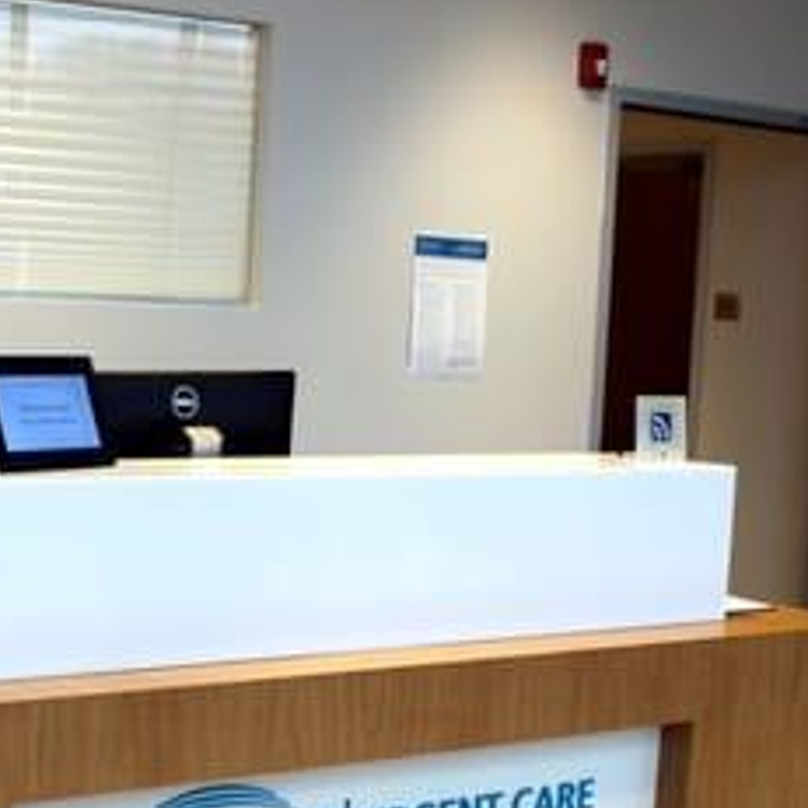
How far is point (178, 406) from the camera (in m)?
3.36
